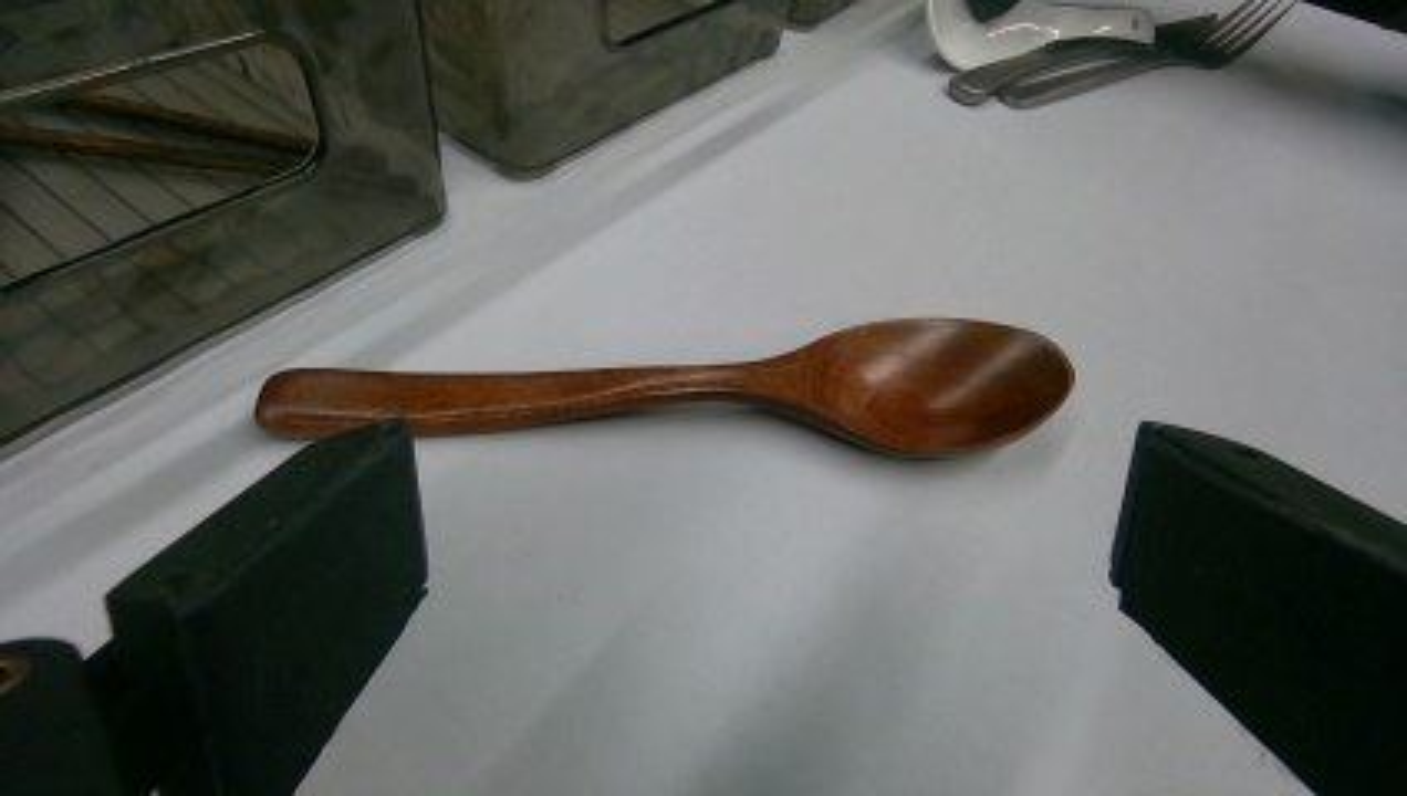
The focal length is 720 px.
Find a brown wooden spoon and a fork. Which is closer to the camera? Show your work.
Brown wooden spoon: pixel (665, 389), depth ≈ 16.4 cm
Fork: pixel (1163, 51), depth ≈ 34.5 cm
Depths: 16.4 < 34.5
Closer to the camera: brown wooden spoon
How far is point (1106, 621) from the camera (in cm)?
15.3
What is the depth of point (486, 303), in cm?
18.7
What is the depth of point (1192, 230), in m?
0.258
